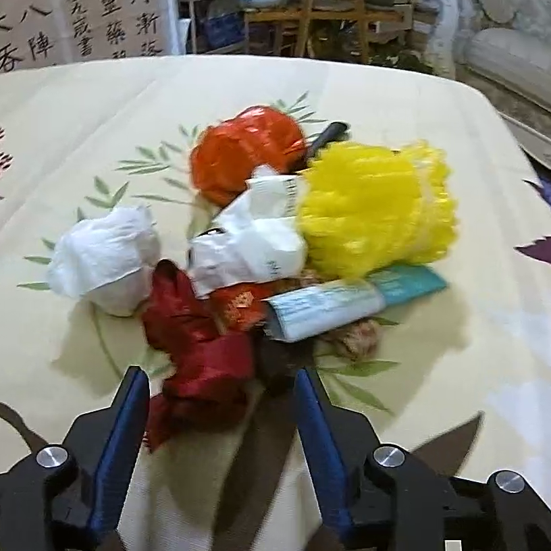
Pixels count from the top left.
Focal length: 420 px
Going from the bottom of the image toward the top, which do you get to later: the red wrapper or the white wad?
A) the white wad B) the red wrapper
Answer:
A
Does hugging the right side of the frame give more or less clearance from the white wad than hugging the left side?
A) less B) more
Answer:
B
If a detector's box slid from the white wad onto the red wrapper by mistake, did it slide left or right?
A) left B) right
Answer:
B
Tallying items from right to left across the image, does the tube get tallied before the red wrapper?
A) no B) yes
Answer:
B
